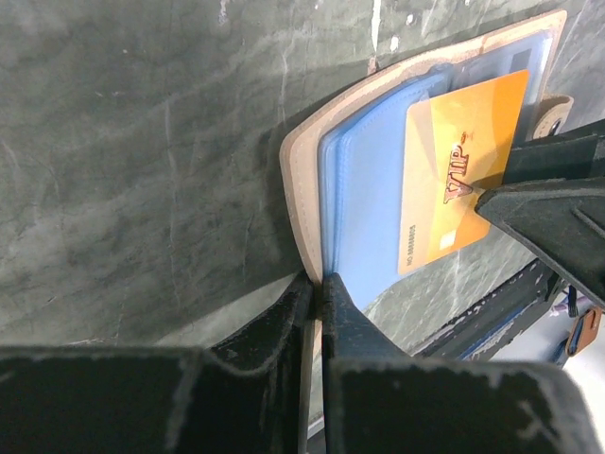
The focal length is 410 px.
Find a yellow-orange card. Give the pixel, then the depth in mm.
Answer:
(458, 161), 156 mm

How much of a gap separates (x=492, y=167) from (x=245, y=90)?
0.369 ft

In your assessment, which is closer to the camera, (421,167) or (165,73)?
(165,73)

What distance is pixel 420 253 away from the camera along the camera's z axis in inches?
7.16

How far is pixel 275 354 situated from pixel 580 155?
0.163 m

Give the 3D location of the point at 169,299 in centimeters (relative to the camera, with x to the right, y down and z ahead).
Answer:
(-4.1, 2.2, 12.9)

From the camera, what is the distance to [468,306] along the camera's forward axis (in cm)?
29.5

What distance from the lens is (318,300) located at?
130 millimetres

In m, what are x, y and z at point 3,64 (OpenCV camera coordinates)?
(-0.055, -0.030, 0.079)

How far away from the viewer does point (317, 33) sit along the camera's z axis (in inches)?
4.43

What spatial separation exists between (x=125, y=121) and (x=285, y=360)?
65mm

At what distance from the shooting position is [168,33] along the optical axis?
0.301 ft

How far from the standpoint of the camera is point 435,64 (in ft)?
0.460

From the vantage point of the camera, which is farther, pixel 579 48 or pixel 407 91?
pixel 579 48

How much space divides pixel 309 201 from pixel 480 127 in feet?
0.247

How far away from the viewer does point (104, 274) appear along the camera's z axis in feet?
0.369

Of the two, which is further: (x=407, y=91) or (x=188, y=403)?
(x=407, y=91)

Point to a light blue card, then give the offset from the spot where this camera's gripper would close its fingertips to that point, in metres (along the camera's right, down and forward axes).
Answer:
(363,189), offset (0.014, -0.031, -0.010)

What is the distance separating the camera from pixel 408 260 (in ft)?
0.593
